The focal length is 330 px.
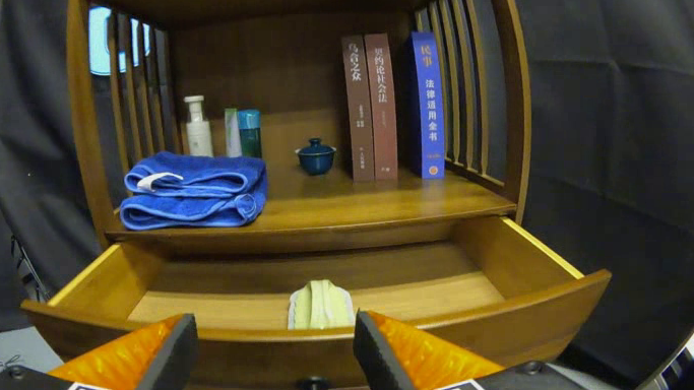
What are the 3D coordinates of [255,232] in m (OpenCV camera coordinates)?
(-0.101, 0.049, 0.361)

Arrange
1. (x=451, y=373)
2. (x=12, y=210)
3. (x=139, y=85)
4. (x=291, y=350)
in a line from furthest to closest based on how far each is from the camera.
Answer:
(x=12, y=210), (x=139, y=85), (x=291, y=350), (x=451, y=373)

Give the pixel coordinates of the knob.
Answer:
(316,389)

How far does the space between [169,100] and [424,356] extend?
0.696 m

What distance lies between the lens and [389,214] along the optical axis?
39.3 centimetres

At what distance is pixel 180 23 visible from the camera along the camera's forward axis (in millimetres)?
517

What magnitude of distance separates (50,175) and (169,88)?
2.442 ft

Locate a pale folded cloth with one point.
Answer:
(319,304)

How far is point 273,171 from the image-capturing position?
660mm

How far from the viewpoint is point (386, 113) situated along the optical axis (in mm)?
524

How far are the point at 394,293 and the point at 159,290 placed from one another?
12.41 inches

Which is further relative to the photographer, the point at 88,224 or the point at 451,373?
the point at 88,224

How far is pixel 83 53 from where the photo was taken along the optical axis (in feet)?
0.903

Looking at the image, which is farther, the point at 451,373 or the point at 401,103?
the point at 401,103

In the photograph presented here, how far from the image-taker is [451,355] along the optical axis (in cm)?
10.0

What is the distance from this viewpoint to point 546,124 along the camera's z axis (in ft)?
2.741

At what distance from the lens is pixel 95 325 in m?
0.175

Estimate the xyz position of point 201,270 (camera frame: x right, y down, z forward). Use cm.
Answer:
(-20.8, 13.1, 44.4)

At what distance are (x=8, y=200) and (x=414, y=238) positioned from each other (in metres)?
1.361
